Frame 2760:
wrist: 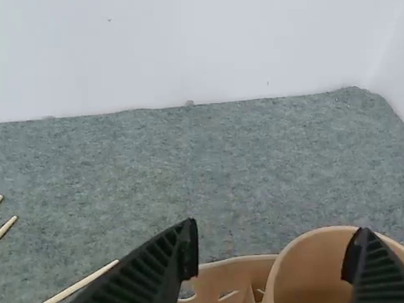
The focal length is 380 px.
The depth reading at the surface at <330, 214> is 38 centimeters.
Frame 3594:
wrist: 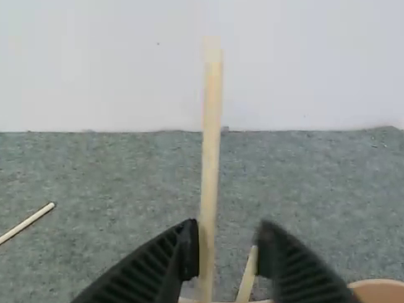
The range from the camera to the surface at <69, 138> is 47 centimeters.
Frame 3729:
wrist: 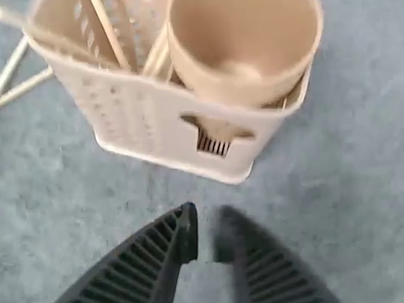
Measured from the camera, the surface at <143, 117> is 25 centimeters away.
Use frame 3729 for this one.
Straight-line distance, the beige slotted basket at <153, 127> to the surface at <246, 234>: 16 centimeters.
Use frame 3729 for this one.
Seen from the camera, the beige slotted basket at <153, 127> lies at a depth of 26 centimeters.
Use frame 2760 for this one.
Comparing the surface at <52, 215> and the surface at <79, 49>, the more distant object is the surface at <79, 49>.
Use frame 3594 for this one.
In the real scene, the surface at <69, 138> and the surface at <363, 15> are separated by 40 centimeters, point to point.
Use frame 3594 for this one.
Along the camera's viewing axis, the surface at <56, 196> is 41 centimeters out.
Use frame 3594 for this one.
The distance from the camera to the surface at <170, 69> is 48 centimeters.
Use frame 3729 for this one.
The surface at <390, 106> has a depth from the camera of 36 centimeters.
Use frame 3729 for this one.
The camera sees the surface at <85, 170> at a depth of 34 centimeters.
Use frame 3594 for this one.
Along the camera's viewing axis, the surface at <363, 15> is 47 centimeters out.
